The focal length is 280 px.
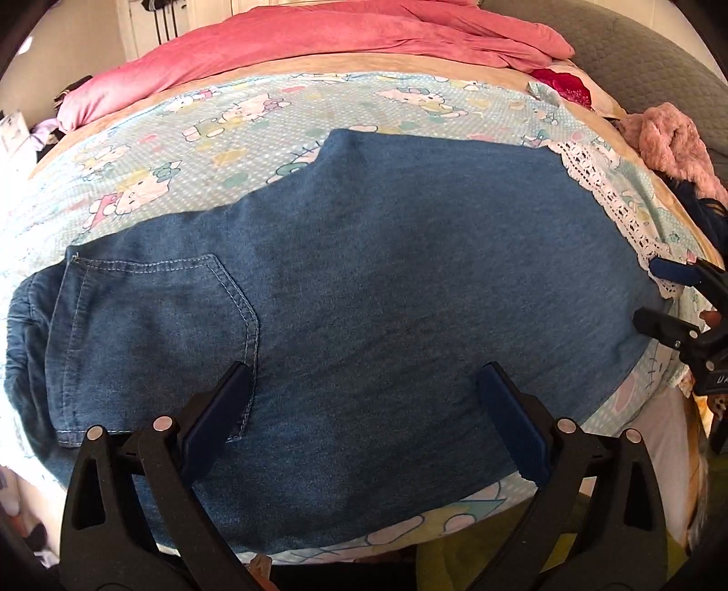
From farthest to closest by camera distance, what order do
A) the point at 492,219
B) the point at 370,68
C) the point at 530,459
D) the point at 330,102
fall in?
1. the point at 370,68
2. the point at 330,102
3. the point at 492,219
4. the point at 530,459

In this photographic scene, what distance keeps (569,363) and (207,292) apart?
0.183 metres

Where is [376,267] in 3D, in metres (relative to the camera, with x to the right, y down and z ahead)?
(0.006, -0.011, 0.133)

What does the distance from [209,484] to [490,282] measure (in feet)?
0.504

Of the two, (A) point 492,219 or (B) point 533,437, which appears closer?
(B) point 533,437

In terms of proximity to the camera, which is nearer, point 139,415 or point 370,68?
point 139,415

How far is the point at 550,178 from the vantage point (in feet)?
0.646

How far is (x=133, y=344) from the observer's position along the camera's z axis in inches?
3.64

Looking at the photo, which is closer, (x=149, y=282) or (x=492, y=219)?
(x=149, y=282)

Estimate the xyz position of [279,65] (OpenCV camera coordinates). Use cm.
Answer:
(-17.7, -47.0, 42.5)

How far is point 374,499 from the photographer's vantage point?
8.4 centimetres

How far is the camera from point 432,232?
0.144 metres

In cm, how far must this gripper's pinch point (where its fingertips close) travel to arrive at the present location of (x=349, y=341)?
2.2

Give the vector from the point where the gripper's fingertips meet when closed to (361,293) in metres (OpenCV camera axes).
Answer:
(-0.001, -0.033, -0.005)

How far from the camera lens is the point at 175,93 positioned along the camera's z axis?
0.372 metres

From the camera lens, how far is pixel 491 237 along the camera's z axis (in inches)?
5.70

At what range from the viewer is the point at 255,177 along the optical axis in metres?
0.195

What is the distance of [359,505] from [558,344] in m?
0.117

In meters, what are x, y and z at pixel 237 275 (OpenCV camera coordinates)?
(-0.062, -0.007, 0.128)

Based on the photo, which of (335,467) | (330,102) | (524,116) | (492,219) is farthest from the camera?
(524,116)

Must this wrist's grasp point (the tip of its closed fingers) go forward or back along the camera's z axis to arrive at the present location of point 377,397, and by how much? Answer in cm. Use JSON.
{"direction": "back", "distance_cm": 2.7}

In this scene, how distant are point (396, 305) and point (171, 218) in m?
0.145

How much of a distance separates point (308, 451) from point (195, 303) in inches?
3.36

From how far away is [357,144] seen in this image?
0.619 feet

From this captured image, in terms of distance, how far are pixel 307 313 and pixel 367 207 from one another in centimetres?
7.1

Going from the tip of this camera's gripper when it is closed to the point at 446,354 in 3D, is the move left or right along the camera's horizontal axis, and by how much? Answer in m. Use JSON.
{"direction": "right", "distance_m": 0.035}

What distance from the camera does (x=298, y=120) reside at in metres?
0.248
